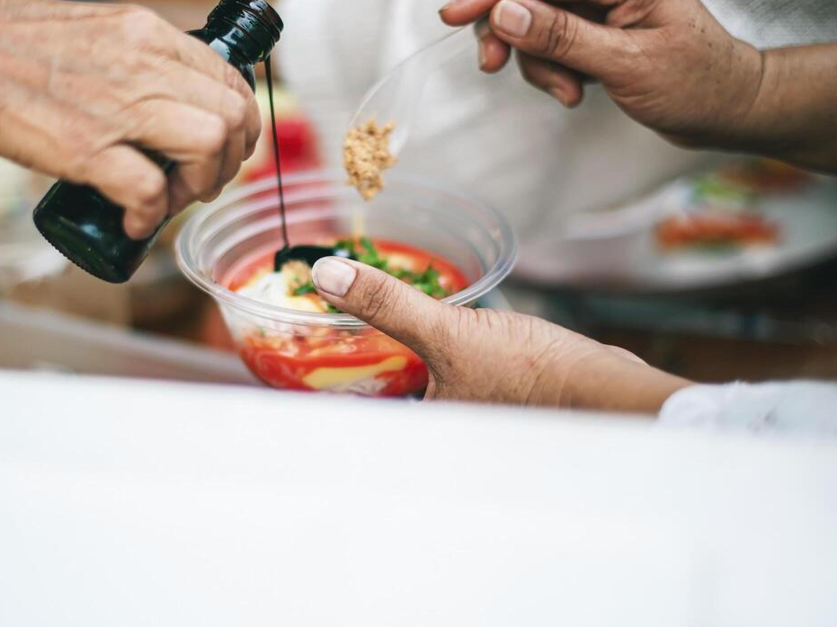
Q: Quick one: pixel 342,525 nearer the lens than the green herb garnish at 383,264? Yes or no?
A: Yes
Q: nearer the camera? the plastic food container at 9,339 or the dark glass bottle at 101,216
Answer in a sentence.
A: Looking at the plastic food container at 9,339 and the dark glass bottle at 101,216, the camera sits closer to the dark glass bottle.
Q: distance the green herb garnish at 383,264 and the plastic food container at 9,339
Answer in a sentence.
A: The estimated distance from the plastic food container at 9,339 to the green herb garnish at 383,264 is 21.9 cm.
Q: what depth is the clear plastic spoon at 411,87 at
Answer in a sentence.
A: From the lens, the clear plastic spoon at 411,87 is about 50.3 cm away.
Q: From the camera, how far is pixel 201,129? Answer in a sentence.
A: In camera coordinates, pixel 201,129 has a depth of 37.0 cm.
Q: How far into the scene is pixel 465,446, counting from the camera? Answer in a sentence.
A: Pixel 465,446 sits 31.8 cm from the camera.
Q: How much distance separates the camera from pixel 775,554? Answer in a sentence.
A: The picture puts pixel 775,554 at a depth of 30.0 cm.
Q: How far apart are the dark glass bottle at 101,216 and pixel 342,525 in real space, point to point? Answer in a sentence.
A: Going straight from the dark glass bottle at 101,216 to pixel 342,525 covers 13.8 cm.
